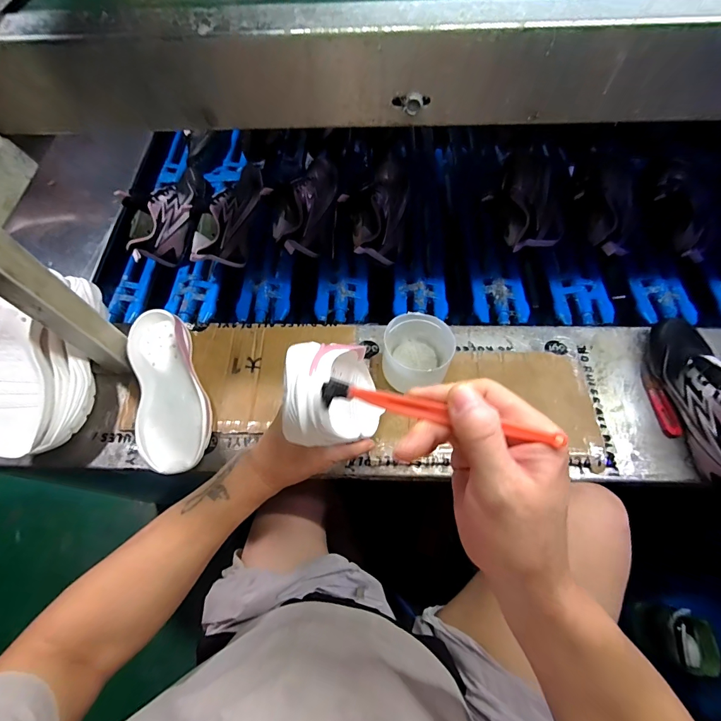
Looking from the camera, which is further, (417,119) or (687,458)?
(687,458)

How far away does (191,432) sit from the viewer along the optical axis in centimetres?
51.6

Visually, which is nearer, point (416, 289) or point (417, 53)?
point (417, 53)

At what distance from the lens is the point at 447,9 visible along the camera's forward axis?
300 mm

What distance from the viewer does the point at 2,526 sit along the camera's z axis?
1.15m

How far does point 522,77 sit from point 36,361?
639mm

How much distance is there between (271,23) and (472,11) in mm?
159

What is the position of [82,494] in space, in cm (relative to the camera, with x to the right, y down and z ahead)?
(-93.4, 44.9, 127.8)

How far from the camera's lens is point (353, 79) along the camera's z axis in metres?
0.33

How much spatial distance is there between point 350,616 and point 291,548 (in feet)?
0.72

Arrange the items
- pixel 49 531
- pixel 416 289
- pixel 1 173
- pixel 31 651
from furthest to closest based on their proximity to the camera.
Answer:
pixel 49 531, pixel 416 289, pixel 1 173, pixel 31 651

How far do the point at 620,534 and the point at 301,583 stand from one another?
0.41 metres

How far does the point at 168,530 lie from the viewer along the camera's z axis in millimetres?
367

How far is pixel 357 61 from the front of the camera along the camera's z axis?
31.4cm

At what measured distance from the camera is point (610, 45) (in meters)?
0.30

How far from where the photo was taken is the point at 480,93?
335 millimetres

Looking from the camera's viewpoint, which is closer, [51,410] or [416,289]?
[51,410]

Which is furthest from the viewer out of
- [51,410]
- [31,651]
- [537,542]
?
[51,410]

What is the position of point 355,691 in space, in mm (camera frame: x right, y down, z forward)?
(-4, 260, 299)

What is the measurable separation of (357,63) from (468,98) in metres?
0.10

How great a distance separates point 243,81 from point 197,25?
4.6 centimetres

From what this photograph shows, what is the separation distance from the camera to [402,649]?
36.3 cm

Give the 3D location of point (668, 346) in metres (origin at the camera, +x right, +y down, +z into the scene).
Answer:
(0.432, -0.020, 0.534)
